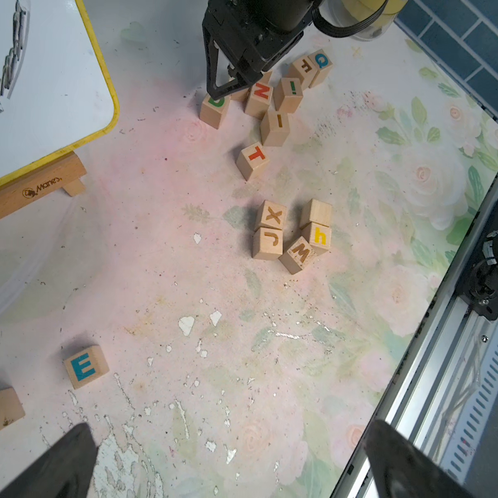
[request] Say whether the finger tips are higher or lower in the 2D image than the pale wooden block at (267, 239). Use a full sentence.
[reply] The finger tips are lower in the 2D image.
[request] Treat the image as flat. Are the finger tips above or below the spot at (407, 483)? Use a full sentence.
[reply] The finger tips appear above the spot at (407, 483) in the image.
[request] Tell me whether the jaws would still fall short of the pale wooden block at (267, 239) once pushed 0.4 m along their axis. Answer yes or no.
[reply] no
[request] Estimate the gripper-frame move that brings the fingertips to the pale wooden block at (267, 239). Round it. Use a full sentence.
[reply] In the end effector's own frame, reaching the pale wooden block at (267, 239) takes a move of 0.05 m to the right, 0.04 m down and 0.25 m forward.
